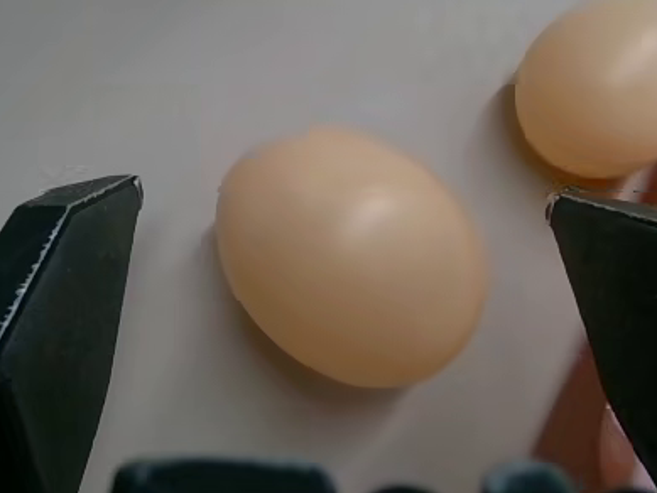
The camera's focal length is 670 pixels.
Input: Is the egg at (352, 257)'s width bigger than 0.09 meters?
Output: no
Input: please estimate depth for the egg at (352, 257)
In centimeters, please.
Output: The distance between the lens and the egg at (352, 257) is 10.0 centimeters.
